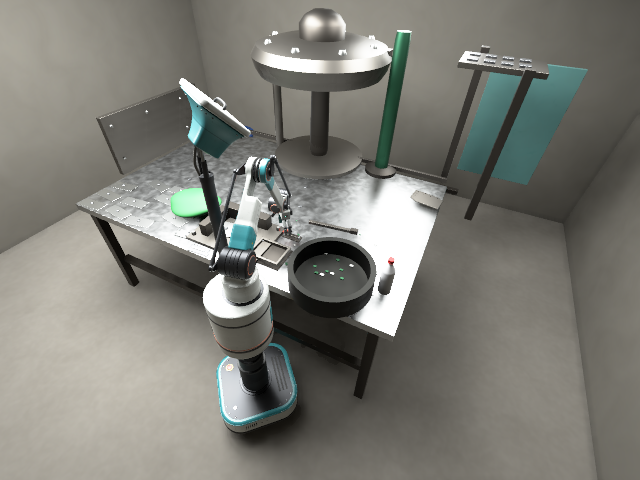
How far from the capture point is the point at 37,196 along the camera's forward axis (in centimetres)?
317.1

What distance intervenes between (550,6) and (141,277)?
4.173m

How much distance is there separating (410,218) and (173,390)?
6.497ft

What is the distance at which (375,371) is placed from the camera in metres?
2.288

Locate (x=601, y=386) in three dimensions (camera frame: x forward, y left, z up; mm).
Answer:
(2082, -1820, -947)

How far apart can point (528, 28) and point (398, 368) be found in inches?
120.83

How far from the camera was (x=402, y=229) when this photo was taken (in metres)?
2.142

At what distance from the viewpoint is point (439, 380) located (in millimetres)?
2253

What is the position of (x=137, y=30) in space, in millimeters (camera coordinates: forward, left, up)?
(3540, 2006, 2303)

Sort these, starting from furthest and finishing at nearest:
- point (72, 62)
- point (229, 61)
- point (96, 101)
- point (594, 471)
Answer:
point (229, 61) → point (96, 101) → point (72, 62) → point (594, 471)

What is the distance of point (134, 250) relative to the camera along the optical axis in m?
3.127

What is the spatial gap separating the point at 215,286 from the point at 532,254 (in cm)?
316.3

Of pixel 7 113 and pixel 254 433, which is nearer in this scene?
pixel 254 433

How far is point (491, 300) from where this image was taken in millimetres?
2792

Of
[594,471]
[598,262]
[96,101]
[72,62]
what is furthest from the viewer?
[96,101]

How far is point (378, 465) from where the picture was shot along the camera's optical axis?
1868mm

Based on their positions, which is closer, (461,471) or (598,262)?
(461,471)

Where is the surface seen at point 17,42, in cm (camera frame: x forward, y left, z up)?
(268.9, 252.6, 164.9)

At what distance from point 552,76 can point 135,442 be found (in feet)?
11.493

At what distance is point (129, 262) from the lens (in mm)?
2598

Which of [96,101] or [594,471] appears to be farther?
[96,101]

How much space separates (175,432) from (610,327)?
9.611 feet

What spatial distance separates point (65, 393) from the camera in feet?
6.947
